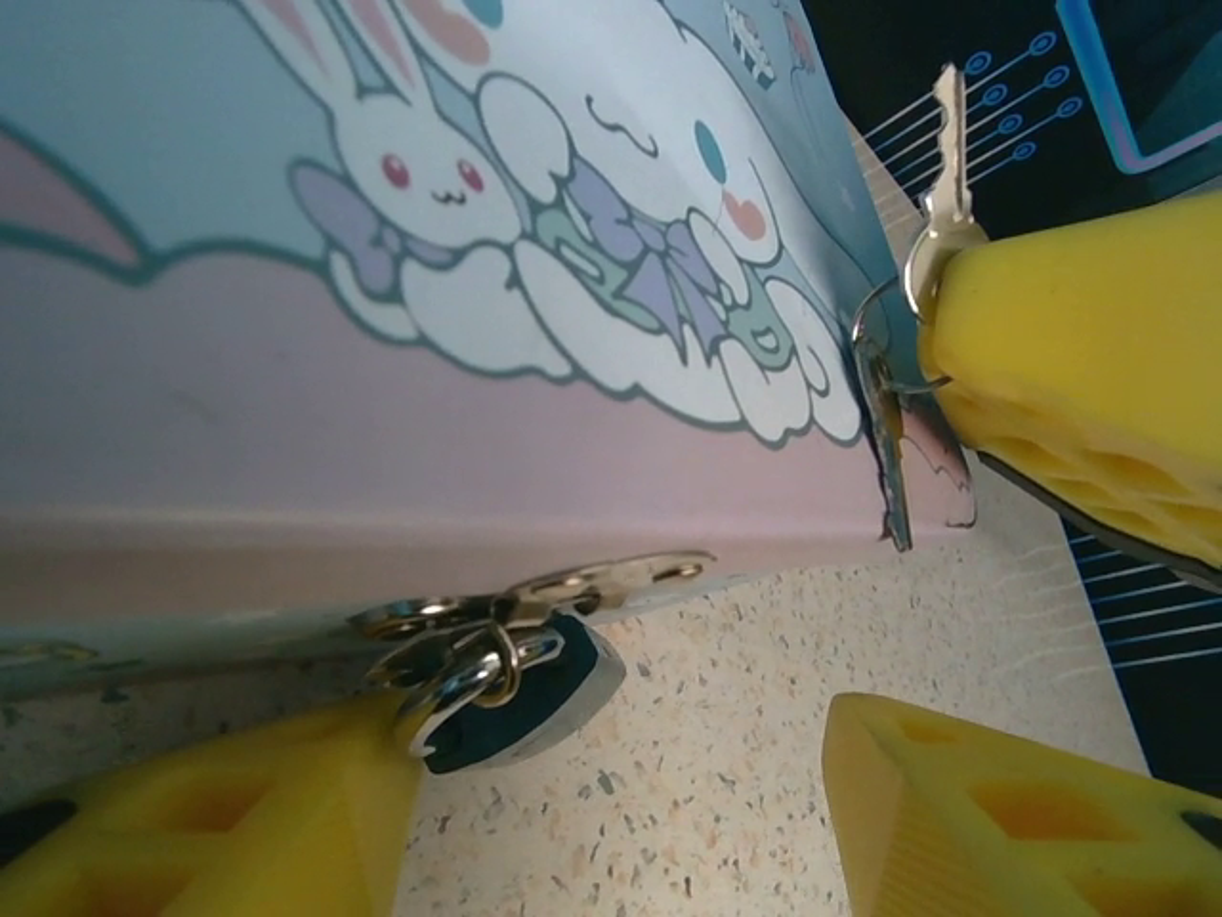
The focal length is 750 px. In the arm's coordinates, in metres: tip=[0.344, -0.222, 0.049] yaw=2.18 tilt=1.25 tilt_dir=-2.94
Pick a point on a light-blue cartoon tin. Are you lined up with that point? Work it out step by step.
Light-blue cartoon tin: at (287, 363)
Spot straight below the gripper: (434, 768)
Error right in the image ≈ -0.063 m
Error up in the image ≈ 0.000 m
Image right, in the arm's axes = (cos(yaw), sin(yaw)) = (cos(2.18), sin(2.18)) = (-0.572, 0.820)
Image up, in the arm's axes = (-sin(yaw), cos(yaw)) = (-0.820, -0.572)
Move = error right × image right + error up × image up = -0.063 × (-0.572, 0.820) + 0.000 × (-0.820, -0.572) = (0.036, -0.052) m
Goal = tip + move = (0.344, -0.222) + (0.036, -0.052) = (0.380, -0.274) m
Length of the move = √(0.036² + (-0.052)²) = 0.063 m
Lined up (within 0.02 m)? 0.063 ≥ 0.02, so no
